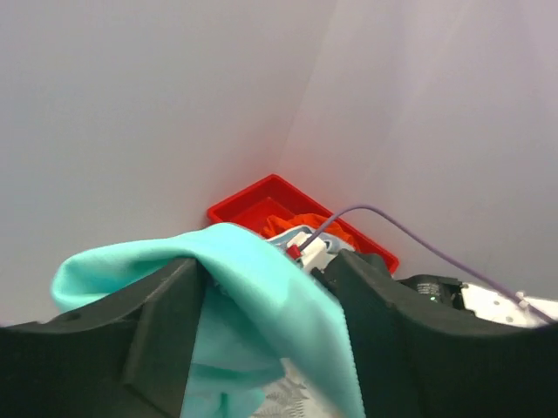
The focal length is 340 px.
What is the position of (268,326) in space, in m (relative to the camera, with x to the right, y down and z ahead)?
(-0.001, 0.044, 0.131)

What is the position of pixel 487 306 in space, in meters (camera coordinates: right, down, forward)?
(0.250, 0.110, 0.393)

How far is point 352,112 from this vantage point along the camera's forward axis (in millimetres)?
826

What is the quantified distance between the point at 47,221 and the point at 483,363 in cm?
54.3

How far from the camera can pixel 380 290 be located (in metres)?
0.096

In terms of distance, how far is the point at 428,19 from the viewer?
26.08 inches

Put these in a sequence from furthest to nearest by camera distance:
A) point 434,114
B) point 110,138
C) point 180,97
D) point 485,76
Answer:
point 434,114 > point 485,76 > point 180,97 > point 110,138

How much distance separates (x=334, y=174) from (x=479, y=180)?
0.341 meters

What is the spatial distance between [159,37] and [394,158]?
0.583m

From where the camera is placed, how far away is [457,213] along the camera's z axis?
785mm

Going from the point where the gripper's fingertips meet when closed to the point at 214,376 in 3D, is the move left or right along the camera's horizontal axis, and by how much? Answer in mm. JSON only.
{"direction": "left", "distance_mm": 24}

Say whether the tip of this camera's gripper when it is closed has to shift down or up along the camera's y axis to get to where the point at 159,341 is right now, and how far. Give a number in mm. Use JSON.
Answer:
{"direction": "down", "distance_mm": 18}

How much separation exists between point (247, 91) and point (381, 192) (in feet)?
1.378

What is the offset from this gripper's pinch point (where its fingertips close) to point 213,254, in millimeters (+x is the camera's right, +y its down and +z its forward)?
(-20, -2, -23)

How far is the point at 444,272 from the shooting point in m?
0.858

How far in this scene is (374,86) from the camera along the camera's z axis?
30.44 inches

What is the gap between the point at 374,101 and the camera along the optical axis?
0.787 meters

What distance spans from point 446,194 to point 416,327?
0.804 meters

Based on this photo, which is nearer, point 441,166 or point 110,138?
point 110,138

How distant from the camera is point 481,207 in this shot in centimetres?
75.0

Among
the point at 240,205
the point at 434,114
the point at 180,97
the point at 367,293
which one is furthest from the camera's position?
the point at 240,205

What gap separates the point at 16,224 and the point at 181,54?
12.74 inches

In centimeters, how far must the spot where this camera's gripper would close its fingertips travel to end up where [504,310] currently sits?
37.1

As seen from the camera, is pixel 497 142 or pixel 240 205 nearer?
pixel 497 142

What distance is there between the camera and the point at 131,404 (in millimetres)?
78

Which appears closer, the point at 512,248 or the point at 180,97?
the point at 180,97

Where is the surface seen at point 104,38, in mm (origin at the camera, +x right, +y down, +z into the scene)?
(-197, -204, 396)
